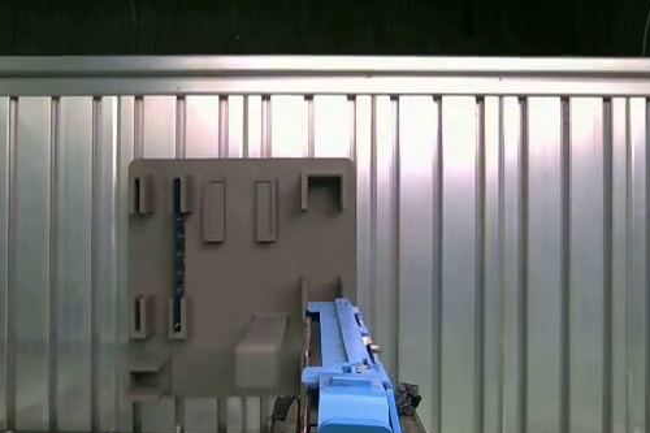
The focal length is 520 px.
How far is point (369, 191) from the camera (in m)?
0.477
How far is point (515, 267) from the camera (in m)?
0.476
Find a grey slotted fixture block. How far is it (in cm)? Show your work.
Pixel: (250, 239)
Edges: (129, 278), (355, 278)
Size in the image = 355 - 129 = 226 px
True size ~ 20.6 cm
Depth = focal length * true size / size in the image = 520 * 20.6 / 226 = 47.4 cm
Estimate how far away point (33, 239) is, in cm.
47.7
